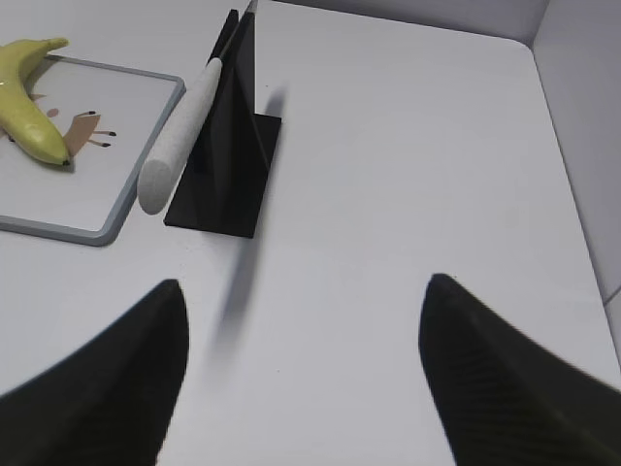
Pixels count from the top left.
[request] Which side of the banana, left or right in the camera view, faces away from the handle?
[reply] left
[request] Is this statement true or false: the handle is not to the right of the banana?
[reply] false
